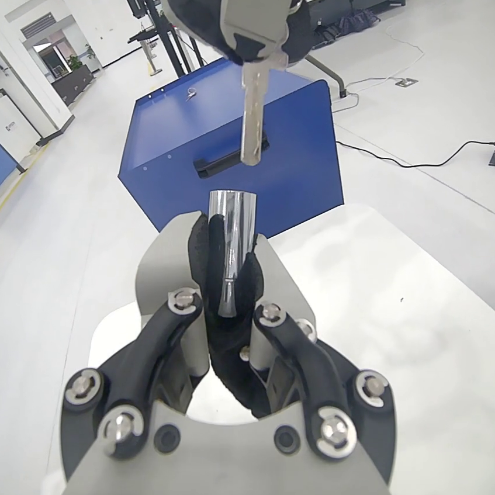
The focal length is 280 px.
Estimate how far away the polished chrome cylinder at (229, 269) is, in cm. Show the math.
True size ≈ 5.0 cm
Opposite edges: (227, 317), (233, 190)
Size in pixels = √((233 - 227)² + (317 - 190)²) = 127 px
Distance from the camera = focal length · true size / size in pixels = 280 · 5.0 / 127 = 11.0 cm
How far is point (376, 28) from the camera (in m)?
3.539
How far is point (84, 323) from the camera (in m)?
1.520
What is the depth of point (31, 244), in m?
2.499
